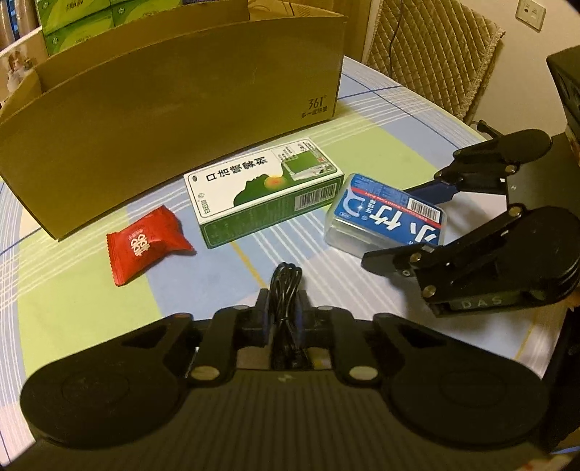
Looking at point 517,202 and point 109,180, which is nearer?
point 517,202

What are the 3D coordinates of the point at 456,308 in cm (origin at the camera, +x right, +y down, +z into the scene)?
(8.1, 3.7, 10.7)

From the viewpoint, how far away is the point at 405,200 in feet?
0.61

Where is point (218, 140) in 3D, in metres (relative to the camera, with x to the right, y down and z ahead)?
(-0.062, -0.083, 0.237)

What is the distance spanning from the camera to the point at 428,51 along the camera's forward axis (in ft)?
2.02

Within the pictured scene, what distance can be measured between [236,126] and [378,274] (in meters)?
0.18

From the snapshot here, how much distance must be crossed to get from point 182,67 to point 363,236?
0.582 feet

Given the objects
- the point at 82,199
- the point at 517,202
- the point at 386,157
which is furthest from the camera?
the point at 386,157

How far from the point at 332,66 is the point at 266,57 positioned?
0.08 metres

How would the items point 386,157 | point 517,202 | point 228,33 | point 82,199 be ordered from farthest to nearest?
point 386,157
point 82,199
point 228,33
point 517,202

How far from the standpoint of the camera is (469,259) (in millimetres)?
115

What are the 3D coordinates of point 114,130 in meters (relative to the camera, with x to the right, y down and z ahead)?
(-0.129, -0.075, 0.165)

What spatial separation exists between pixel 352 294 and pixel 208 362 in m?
0.13

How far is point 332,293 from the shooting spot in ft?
0.59

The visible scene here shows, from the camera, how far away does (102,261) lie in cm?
18.7

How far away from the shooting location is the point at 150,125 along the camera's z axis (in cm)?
18.2

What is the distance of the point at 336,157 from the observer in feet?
0.87

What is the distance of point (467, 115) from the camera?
0.64 m

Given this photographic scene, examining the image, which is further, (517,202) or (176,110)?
(176,110)

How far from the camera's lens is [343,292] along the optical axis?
18.0 centimetres

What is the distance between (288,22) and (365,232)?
0.18m

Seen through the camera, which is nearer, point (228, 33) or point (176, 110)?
point (228, 33)

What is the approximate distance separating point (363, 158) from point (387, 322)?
8.37 inches
